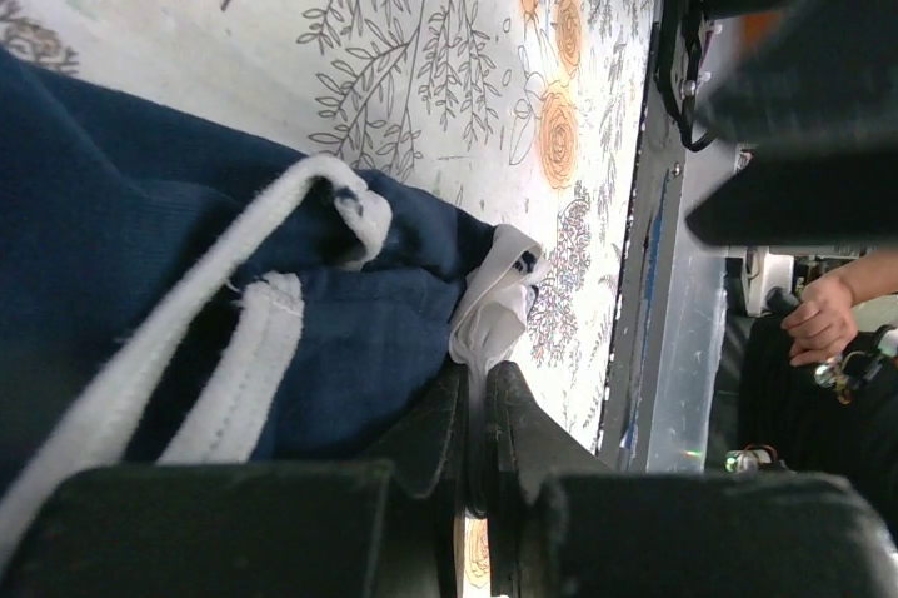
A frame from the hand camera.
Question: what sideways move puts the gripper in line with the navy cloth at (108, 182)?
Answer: left: 4.5cm

